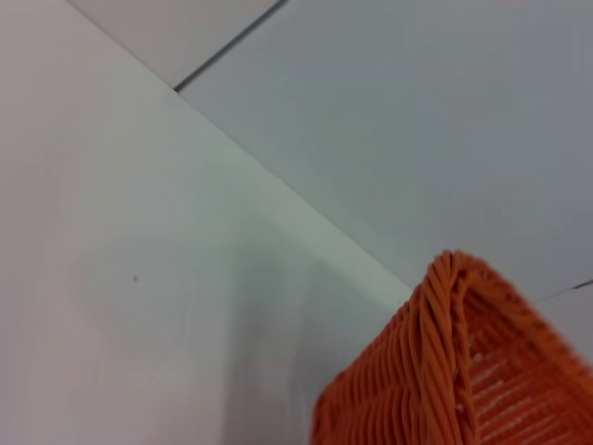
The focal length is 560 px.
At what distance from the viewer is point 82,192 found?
24.3cm

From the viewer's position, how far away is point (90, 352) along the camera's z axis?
0.209m

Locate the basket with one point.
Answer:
[445,372]

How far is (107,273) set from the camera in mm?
233

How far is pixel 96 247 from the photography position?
0.235 metres

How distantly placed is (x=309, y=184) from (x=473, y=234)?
142 mm

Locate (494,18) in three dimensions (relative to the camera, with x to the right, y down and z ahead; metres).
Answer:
(0.110, -0.112, 0.309)

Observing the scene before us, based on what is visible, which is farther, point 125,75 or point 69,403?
point 125,75

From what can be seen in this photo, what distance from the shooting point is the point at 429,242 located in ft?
1.502

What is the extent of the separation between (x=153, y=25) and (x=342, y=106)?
120mm

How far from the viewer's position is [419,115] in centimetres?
35.7

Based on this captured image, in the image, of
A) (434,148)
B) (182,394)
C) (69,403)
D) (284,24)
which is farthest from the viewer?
(434,148)

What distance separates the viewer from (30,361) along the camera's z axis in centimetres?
18.8

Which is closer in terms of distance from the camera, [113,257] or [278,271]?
[113,257]

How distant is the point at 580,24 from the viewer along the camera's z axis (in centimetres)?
31.2

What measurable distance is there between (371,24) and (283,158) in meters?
0.111

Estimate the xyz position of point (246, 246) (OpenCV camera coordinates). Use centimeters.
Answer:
(-2.6, 1.2, 32.8)

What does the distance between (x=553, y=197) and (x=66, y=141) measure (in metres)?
0.333
